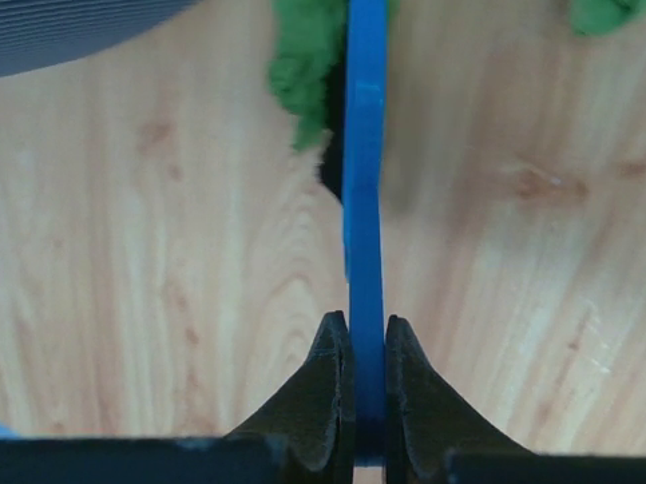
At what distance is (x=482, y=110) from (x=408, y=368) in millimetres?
135

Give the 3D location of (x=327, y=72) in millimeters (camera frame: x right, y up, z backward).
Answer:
(2, 65, -225)

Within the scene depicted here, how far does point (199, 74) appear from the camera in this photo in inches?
10.28

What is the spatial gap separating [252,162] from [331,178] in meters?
0.04

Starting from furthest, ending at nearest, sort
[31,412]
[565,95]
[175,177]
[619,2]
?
[31,412] > [175,177] > [565,95] > [619,2]

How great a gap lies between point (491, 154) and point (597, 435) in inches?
5.17

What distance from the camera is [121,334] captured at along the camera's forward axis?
360mm

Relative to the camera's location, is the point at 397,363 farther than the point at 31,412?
No

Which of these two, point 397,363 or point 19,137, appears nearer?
point 397,363

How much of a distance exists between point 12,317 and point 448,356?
1.000 ft

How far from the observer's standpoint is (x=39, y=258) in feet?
1.21

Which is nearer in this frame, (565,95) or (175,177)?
(565,95)

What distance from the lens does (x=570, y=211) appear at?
20.8cm

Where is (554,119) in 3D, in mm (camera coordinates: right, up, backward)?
(82, 43, -199)

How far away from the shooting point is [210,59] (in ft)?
0.84

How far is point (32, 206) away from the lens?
352 millimetres

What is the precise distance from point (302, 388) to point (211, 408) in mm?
272

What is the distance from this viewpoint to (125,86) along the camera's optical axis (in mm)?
284

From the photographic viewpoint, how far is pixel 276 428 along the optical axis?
0.08m

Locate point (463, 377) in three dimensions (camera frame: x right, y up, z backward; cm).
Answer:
(6.5, -6.2, -25.8)

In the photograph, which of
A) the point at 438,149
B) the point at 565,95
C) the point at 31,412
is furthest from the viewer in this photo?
the point at 31,412

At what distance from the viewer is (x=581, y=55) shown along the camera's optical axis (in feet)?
0.61

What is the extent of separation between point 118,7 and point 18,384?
343mm
